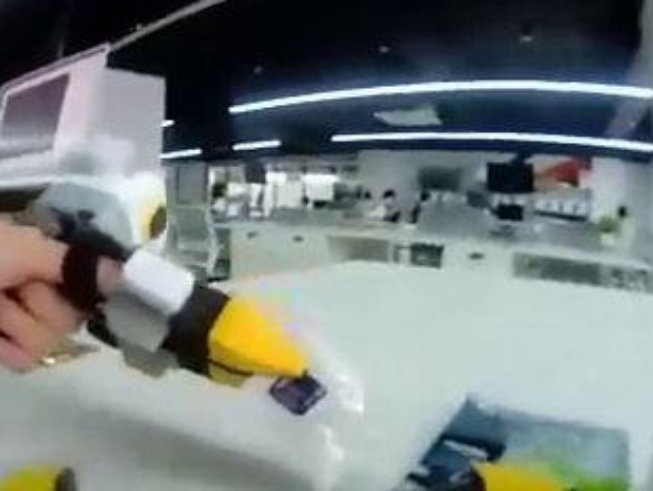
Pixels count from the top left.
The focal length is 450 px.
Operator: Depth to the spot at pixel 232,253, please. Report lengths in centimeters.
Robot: 328 cm
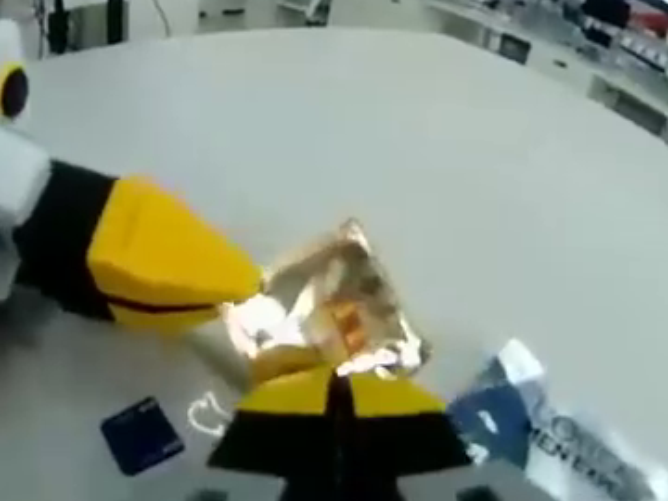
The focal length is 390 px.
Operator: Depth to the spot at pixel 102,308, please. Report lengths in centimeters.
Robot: 10 cm
